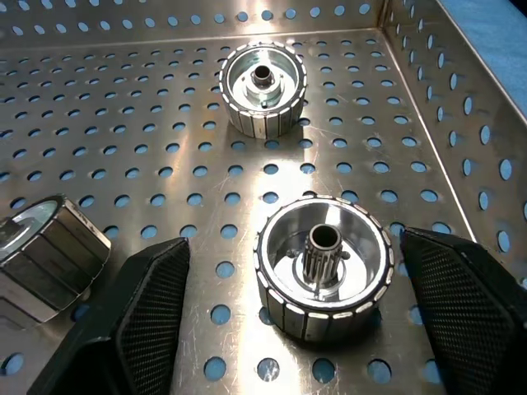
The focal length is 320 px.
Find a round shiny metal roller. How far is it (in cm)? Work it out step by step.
Location: (324, 254)
Edge pixels: (314, 196), (336, 338)
Apparent size = √((336 − 314)² + (338 − 196)²) = 144 px
True size ≈ 4.1 cm
Distance = focal length × true size ÷ apparent size = 320 × 4.1 ÷ 144 = 9.1 cm
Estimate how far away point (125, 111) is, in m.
0.173
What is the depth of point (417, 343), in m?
0.094
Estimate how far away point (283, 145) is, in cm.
14.9
